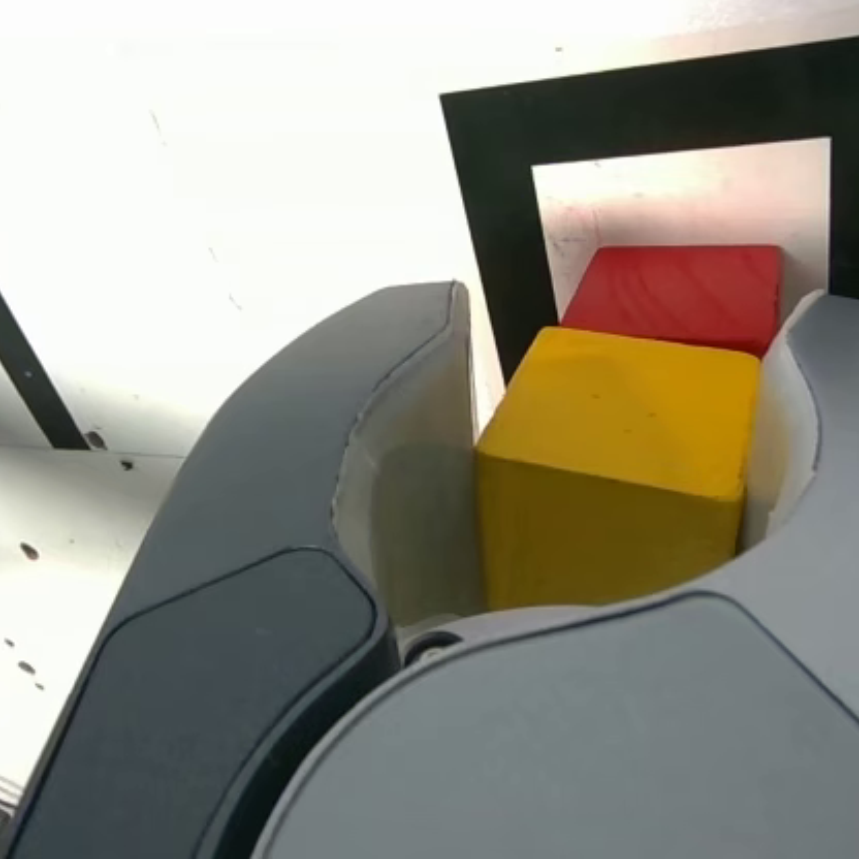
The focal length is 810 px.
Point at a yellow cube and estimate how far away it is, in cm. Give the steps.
Location: (610, 455)
Edge pixels: (477, 462), (742, 494)
Size in pixels = √((742 − 477)² + (494 − 462)²) = 267 px
Physical size ≈ 3.8 cm
Distance = focal length × physical size / size in pixels = 810 × 3.8 / 267 = 11.5 cm
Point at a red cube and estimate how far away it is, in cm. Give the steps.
Location: (703, 296)
Edge pixels: (586, 274), (780, 303)
Size in pixels = √((780 − 586)² + (303 − 274)²) = 196 px
Physical size ≈ 4.0 cm
Distance = focal length × physical size / size in pixels = 810 × 4.0 / 196 = 16.5 cm
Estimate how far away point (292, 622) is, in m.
0.069
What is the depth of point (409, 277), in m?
0.207
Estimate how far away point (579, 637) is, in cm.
6.1
